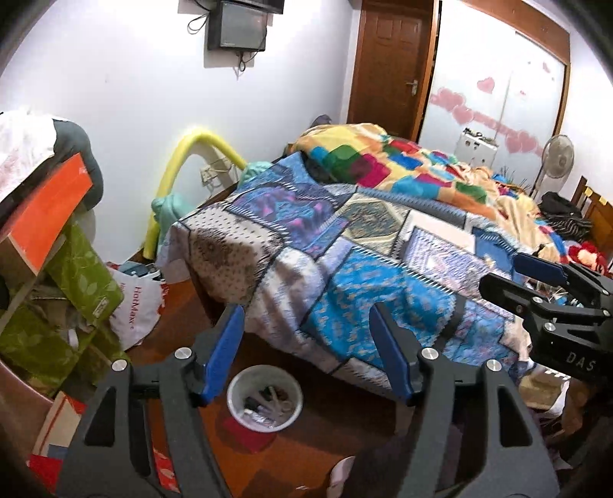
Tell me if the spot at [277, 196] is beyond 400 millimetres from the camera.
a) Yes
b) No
a
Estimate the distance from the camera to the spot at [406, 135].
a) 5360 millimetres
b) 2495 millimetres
b
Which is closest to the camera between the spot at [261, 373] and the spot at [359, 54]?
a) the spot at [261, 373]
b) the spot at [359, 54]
a
